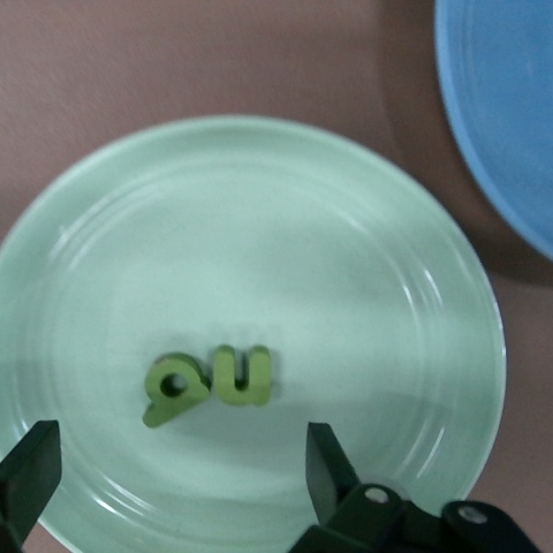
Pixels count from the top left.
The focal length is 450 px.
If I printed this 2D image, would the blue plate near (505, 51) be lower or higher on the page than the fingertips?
In the 2D image, the blue plate near (505, 51) appears higher than the fingertips.
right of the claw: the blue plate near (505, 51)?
Yes.
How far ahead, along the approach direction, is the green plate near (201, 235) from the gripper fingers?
1.9 centimetres along the approach axis.
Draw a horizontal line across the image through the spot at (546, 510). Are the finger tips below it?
No.
